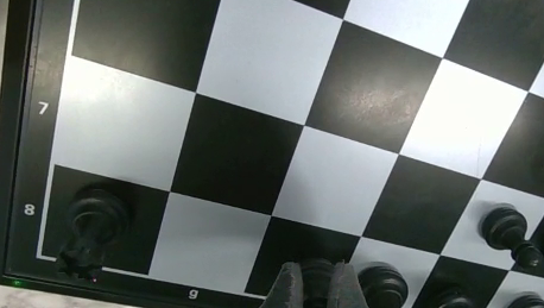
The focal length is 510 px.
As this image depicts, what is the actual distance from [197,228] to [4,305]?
8.1cm

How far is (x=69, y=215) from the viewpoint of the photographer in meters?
0.154

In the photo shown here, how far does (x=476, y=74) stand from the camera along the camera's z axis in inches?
5.87

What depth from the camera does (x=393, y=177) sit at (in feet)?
0.529

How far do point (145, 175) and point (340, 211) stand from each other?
0.060 metres

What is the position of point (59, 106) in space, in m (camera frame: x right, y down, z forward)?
(-0.055, -0.012, 0.146)

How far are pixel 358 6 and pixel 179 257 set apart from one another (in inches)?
3.68

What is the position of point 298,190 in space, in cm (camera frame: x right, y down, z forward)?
(0.9, 1.2, 16.1)

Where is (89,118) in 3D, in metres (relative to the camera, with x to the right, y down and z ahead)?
(-0.048, -0.009, 0.148)

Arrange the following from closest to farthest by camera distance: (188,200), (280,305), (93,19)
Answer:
(280,305)
(93,19)
(188,200)

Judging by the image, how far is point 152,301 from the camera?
174 mm

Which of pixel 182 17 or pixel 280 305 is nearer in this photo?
pixel 280 305

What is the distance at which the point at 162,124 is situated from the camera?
15.0 cm

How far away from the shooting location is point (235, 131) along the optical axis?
0.498ft

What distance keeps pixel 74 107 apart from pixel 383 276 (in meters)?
0.108

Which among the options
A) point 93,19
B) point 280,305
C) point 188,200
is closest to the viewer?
point 280,305

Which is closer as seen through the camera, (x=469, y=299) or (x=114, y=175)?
(x=114, y=175)

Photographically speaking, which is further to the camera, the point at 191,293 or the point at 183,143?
the point at 191,293

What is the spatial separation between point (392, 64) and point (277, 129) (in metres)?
0.038

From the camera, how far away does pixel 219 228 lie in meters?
0.165

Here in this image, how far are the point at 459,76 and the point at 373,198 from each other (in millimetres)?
46

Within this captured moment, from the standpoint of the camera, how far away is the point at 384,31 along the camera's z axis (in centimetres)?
14.3

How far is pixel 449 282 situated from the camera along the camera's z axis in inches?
7.11
